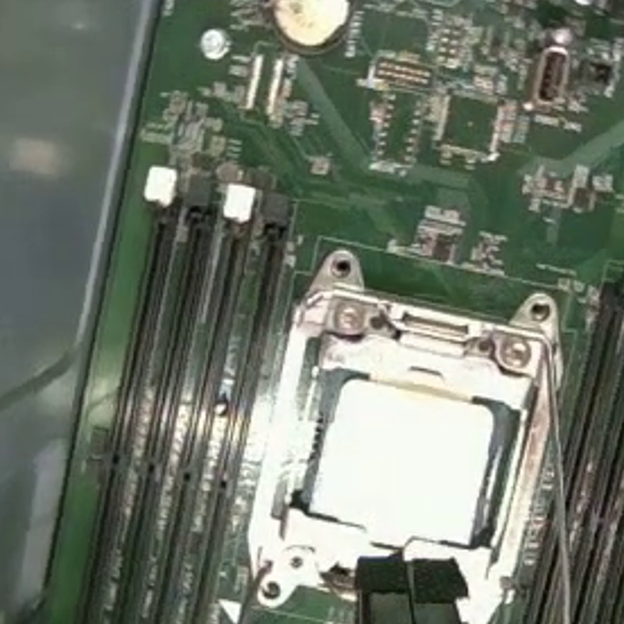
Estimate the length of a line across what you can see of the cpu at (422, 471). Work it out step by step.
Physical span ≈ 4.7 cm
Opposite edges: (322, 449), (485, 485)
Apparent span = sqrt((485 - 322)^2 + (485 - 449)^2) = 167 px
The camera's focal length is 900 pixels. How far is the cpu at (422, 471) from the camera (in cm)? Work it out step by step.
Depth = focal length * physical span / apparent span = 900 * 4.7 / 167 = 25.3 cm
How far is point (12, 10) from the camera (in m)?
0.158
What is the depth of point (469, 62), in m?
0.248
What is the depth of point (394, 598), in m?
0.140
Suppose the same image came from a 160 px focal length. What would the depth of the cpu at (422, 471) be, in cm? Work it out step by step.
Depth = focal length * physical span / apparent span = 160 * 4.7 / 167 = 4.5 cm
